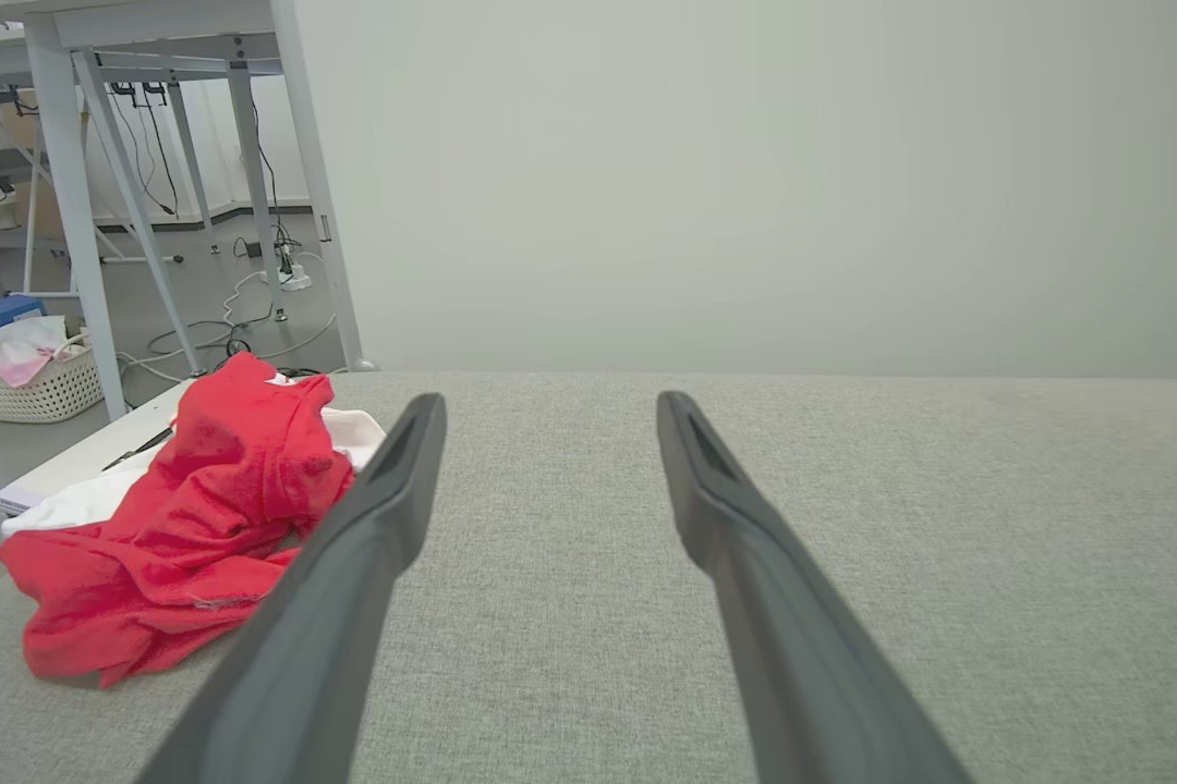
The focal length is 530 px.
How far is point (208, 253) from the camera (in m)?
2.39
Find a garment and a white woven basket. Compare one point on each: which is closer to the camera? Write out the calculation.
Garment: pixel (143, 580), depth ≈ 22.9 cm
White woven basket: pixel (61, 393), depth ≈ 112.0 cm
Depths: 22.9 < 112.0
Closer: garment
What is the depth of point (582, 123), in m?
0.60
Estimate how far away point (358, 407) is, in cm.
44.6
